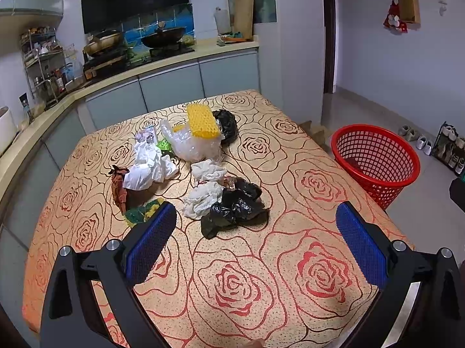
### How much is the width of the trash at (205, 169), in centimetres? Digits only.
5.3

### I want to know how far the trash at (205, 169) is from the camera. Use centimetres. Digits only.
27.6

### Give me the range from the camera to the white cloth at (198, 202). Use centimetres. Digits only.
25.2

